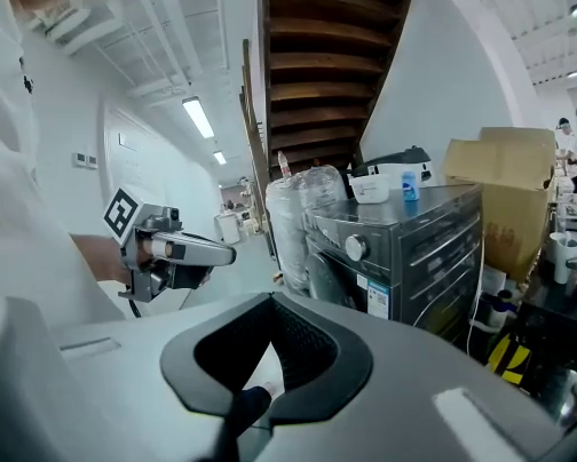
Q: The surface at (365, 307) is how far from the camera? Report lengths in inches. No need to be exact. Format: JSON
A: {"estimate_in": 17}
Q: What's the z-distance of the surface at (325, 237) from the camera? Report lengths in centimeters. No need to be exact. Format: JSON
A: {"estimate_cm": 62}
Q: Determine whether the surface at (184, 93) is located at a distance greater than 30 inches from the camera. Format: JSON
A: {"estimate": true}
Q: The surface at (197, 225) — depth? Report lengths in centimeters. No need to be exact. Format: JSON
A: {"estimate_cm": 272}
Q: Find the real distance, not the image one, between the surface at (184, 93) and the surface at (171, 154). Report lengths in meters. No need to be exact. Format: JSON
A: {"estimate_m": 0.96}
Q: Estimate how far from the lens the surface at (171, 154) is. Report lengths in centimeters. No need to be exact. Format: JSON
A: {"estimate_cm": 207}
